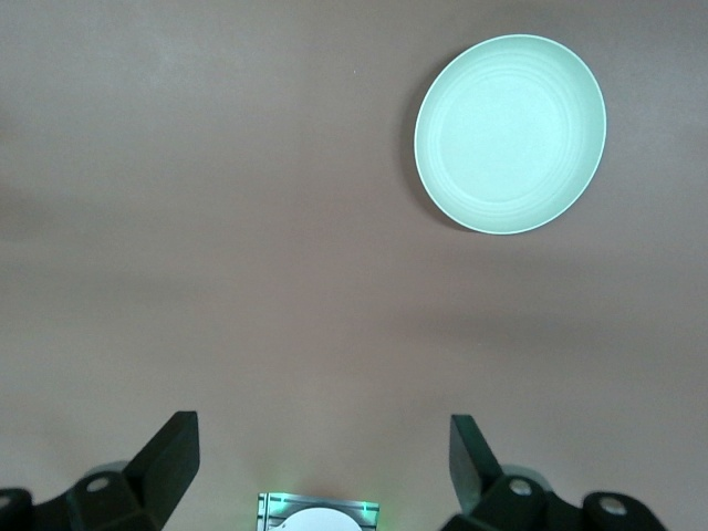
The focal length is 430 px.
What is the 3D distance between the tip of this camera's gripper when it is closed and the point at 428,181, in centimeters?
41.0

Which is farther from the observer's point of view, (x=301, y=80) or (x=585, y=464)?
(x=585, y=464)

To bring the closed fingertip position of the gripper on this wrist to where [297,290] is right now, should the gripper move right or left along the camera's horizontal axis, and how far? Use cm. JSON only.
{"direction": "left", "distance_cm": 7.1}

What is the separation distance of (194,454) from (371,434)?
0.547 meters

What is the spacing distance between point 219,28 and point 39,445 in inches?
26.23

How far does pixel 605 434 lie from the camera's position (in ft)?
2.137

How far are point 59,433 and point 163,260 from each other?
1.113ft

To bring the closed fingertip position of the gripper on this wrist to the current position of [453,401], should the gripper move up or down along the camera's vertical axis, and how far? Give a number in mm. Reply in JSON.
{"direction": "down", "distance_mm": 139}

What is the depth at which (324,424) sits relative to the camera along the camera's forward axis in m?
0.646

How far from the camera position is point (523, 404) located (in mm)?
636

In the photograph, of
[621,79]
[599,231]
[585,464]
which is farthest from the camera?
[585,464]

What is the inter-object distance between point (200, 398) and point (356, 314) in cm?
26.8

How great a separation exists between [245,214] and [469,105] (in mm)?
310

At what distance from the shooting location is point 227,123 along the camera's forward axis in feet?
1.711

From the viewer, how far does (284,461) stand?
2.185 ft

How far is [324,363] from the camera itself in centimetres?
61.6

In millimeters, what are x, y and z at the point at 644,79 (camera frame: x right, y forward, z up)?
(344, 507, 225)

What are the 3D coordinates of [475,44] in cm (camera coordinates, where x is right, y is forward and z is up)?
(13.8, 49.7, 26.0)

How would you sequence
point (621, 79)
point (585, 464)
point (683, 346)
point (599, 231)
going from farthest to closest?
1. point (585, 464)
2. point (683, 346)
3. point (599, 231)
4. point (621, 79)

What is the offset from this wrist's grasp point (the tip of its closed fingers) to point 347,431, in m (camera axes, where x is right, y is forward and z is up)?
(-0.003, 0.486, -0.191)

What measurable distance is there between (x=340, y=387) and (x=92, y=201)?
0.419 meters

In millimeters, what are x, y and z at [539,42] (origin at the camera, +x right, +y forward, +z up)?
(206, 478, 253)

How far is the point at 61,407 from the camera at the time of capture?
63.8cm

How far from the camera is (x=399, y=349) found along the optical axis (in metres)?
0.610

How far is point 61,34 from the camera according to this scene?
49.3 centimetres

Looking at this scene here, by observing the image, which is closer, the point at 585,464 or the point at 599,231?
the point at 599,231
